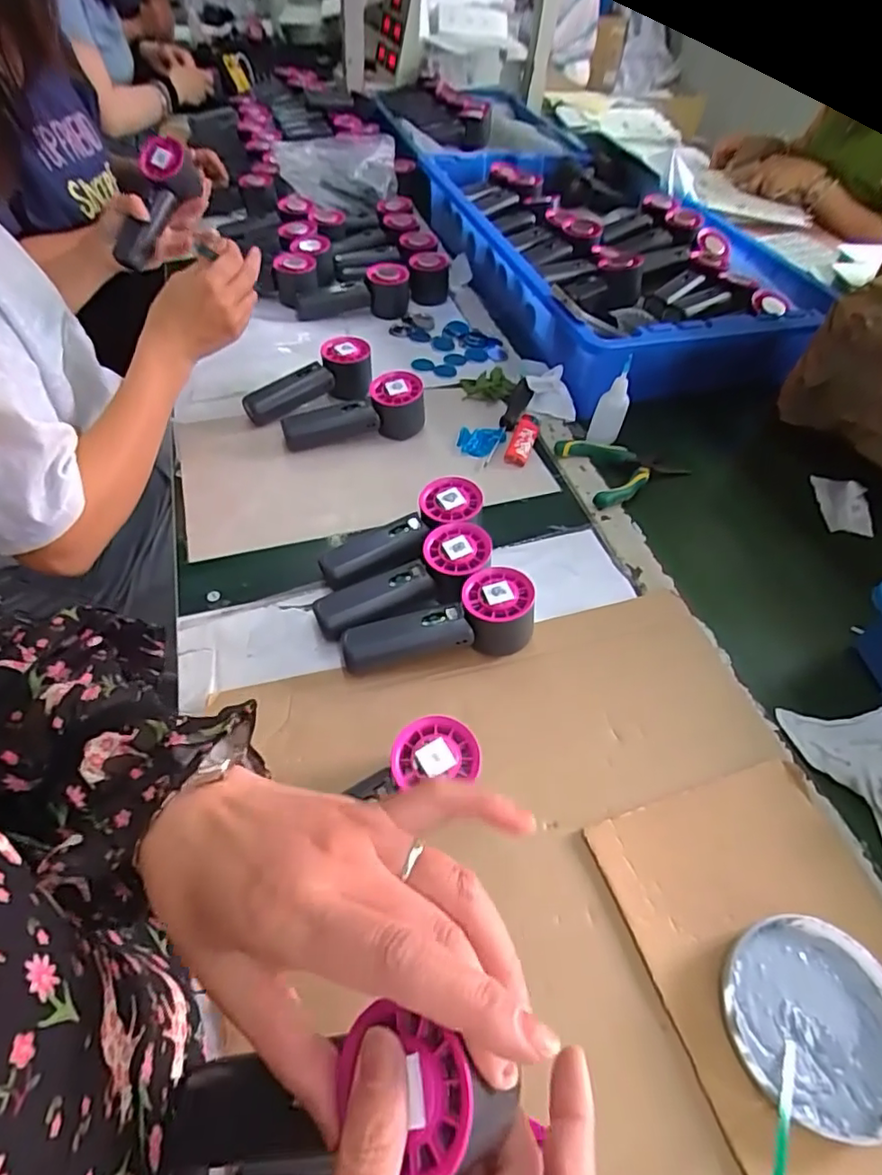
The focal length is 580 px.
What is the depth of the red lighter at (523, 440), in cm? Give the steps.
Edge pixels: (531, 416), (512, 465)
Real size across the view ≈ 6.0 cm
Size in the image = √((531 - 512)² + (465 - 416)²) = 53 px
Depth = focal length · real size / size in the image = 580 · 6.0 / 53 = 65.7 cm
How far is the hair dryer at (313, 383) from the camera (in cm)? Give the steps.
Edge pixels: (242, 399), (371, 366)
Real size across the view ≈ 15.3 cm
Size in the image = √((371 - 242)² + (399 - 366)²) = 133 px
Depth = focal length · real size / size in the image = 580 · 15.3 / 133 = 66.7 cm
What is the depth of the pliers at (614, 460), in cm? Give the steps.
Edge pixels: (553, 452), (689, 473)
Real size across the view ≈ 15.1 cm
Size in the image = √((689 - 553)² + (473 - 452)²) = 138 px
Depth = focal length · real size / size in the image = 580 · 15.1 / 138 = 63.5 cm
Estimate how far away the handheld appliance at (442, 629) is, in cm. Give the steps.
Edge pixels: (342, 636), (534, 612)
Real size across the view ≈ 15.7 cm
Size in the image = √((534 - 342)² + (636 - 612)²) = 193 px
Depth = focal length · real size / size in the image = 580 · 15.7 / 193 = 47.2 cm
